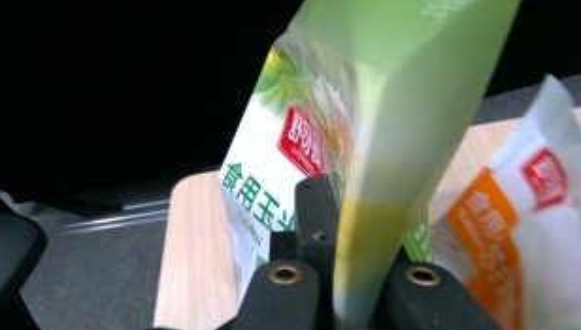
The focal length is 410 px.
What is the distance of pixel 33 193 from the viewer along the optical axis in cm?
113.1

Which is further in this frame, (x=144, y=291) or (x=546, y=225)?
(x=144, y=291)

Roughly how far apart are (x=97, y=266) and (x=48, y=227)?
0.910ft

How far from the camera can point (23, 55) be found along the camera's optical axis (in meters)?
0.845

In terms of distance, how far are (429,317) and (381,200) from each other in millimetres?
19

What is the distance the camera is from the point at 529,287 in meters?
0.194

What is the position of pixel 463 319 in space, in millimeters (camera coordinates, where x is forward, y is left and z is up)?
(60, -26, -23)

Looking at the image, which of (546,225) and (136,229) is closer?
(546,225)

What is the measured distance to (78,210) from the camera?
126.4 cm

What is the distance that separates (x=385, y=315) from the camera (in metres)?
0.074

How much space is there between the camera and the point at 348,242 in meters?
0.070

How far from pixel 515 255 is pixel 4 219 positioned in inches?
16.17

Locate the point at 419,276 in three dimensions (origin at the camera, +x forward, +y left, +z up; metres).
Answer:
(0.074, -0.024, -0.020)

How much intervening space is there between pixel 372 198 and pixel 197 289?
322 mm

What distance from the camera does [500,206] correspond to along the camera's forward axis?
0.737ft

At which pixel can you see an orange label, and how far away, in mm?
[495, 251], 219 mm

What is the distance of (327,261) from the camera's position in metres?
0.080

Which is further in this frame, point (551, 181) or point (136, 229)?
point (136, 229)
